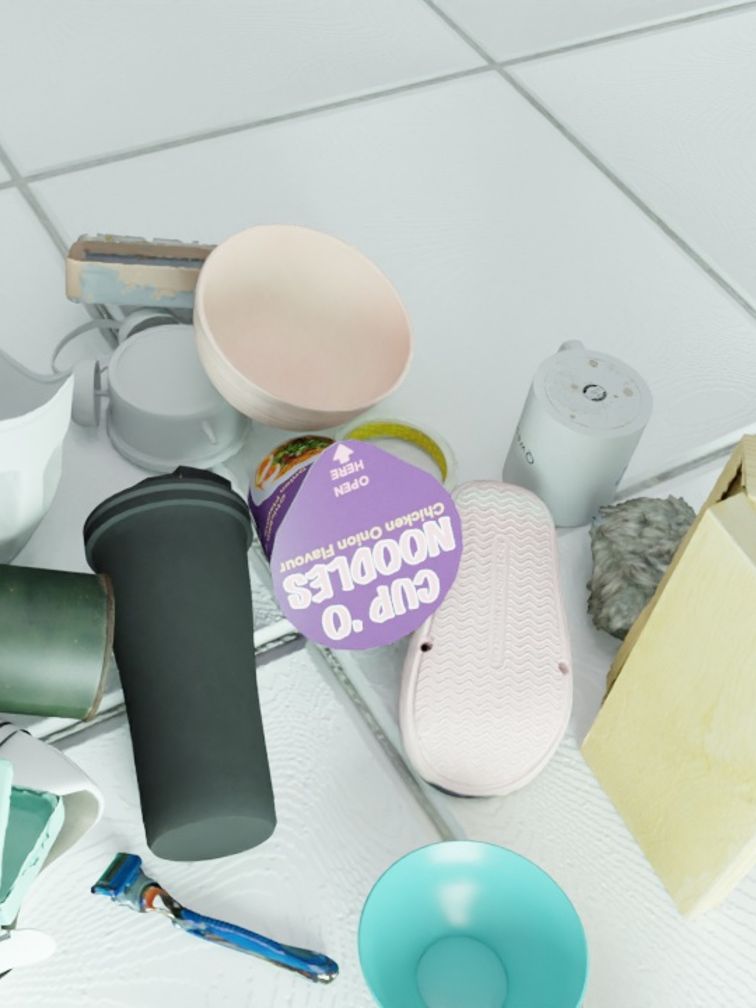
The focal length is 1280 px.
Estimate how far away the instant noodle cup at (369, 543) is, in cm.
81.1
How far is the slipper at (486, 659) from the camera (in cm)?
82.1
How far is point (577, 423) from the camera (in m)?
0.878
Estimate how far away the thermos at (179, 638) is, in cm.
76.1
